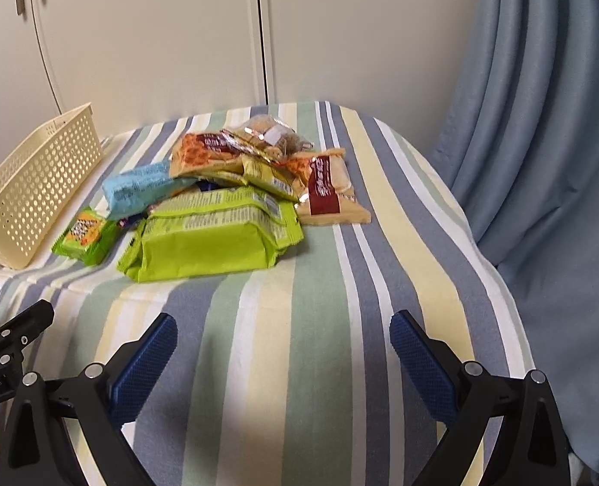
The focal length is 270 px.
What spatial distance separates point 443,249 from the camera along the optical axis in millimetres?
190

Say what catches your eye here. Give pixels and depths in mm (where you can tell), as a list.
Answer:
- dark red band (329, 195)
- large green bag (207, 238): 180 mm

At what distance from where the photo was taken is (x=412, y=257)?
0.189 meters

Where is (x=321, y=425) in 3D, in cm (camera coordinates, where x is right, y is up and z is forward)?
(1.2, -8.7, 10.5)

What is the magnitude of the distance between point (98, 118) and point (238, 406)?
1.749 feet

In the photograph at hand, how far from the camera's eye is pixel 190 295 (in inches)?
6.15

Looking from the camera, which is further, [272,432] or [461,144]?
[461,144]

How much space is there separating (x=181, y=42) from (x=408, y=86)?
1.289 ft

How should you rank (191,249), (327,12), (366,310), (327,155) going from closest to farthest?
(366,310), (191,249), (327,155), (327,12)

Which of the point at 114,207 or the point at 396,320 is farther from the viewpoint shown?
the point at 114,207

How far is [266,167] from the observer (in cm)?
24.5

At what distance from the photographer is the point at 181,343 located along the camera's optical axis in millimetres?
131

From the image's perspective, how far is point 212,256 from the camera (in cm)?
18.6

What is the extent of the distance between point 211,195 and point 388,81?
373mm

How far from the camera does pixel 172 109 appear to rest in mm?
382

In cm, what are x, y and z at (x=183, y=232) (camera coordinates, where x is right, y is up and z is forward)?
(-8.2, 0.8, 17.6)

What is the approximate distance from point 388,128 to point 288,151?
0.184 metres

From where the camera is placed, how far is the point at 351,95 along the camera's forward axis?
15.79 inches
